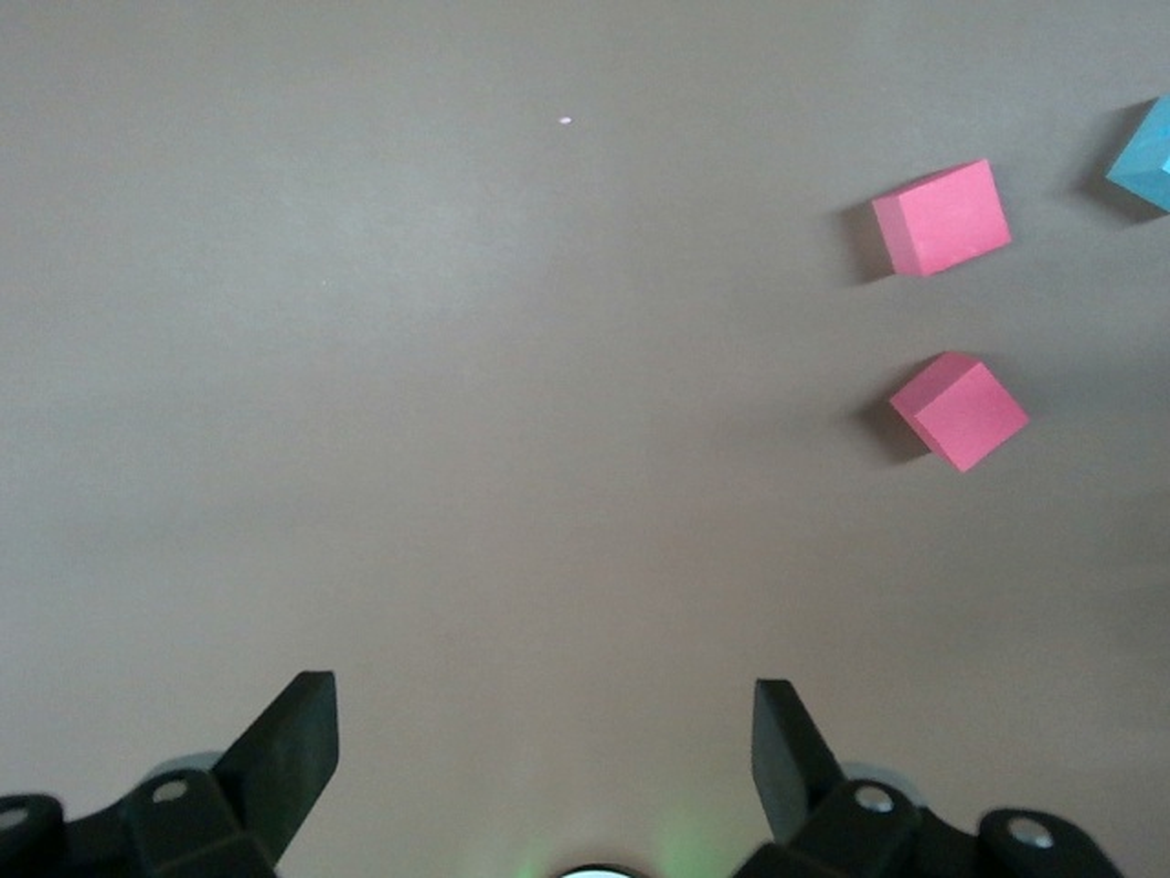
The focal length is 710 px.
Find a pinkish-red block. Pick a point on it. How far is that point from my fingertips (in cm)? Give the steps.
Where the fingertips would meet: pixel (546, 714), depth ≈ 16.4 cm
Pinkish-red block: pixel (940, 220), depth ≈ 48.0 cm
Ahead = object depth - fingertip depth = 48.0 - 16.4 = 31.6 cm
Right of the fingertips ≈ 24.9 cm
Down from the fingertips ≈ -21.7 cm
Total distance = √(ahead² + right² + down²) = √(31.6² + 24.9² + (-21.7)²) = 45.7 cm
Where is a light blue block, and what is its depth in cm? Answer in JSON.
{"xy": [1139, 169], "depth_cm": 48.6}
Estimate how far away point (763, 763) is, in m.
0.139
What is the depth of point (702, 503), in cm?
60.6
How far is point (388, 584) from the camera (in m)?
0.646
